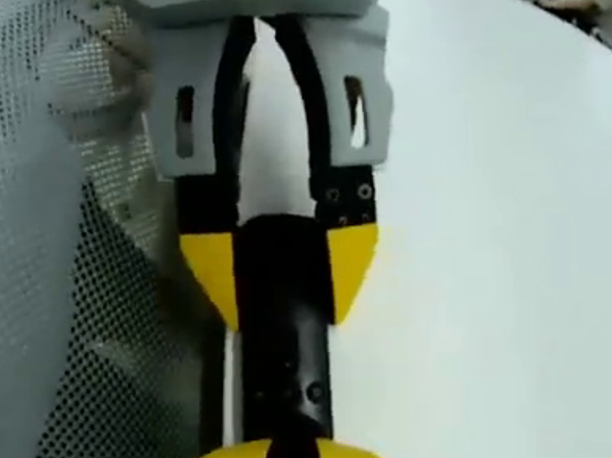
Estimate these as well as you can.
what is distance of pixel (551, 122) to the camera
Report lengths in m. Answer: 0.250
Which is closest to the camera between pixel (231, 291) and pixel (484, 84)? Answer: pixel (231, 291)
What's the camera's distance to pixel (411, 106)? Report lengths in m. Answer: 0.234
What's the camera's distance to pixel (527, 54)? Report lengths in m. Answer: 0.324
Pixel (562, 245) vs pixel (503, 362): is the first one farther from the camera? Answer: Yes
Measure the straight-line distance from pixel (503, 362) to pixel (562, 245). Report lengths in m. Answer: 0.102
